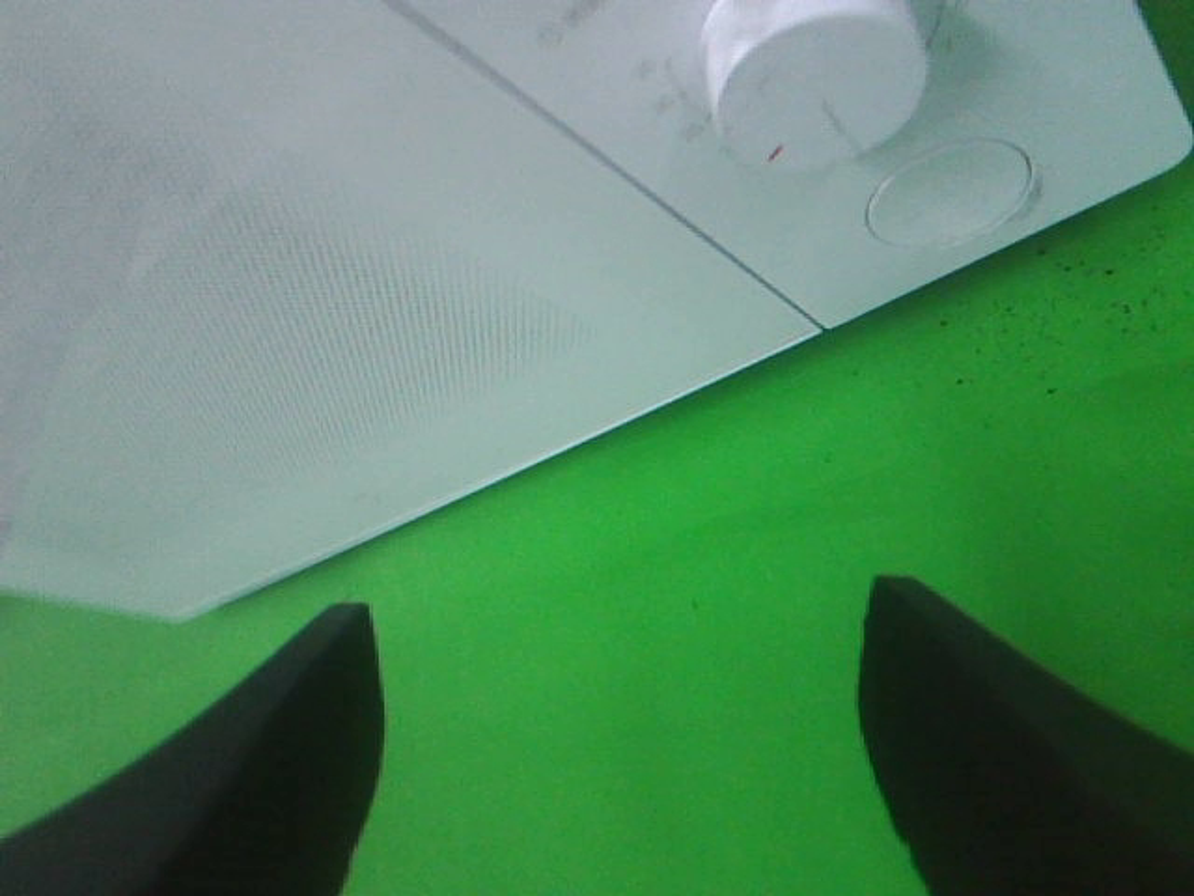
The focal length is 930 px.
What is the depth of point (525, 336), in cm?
23.6
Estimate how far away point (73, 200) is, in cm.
18.6
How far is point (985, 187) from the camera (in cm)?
19.9
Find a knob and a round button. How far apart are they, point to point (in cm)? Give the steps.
Knob: at (816, 64), depth ≈ 14.8 cm
Round button: at (952, 193), depth ≈ 19.9 cm
Difference in the image plane ≈ 4.1 cm
Depth difference = 19.9 − 14.8 = 5.1 cm
Distance = √(difference in the image plane² + depth difference²) = √(4.1² + 5.1²) = 6.5 cm
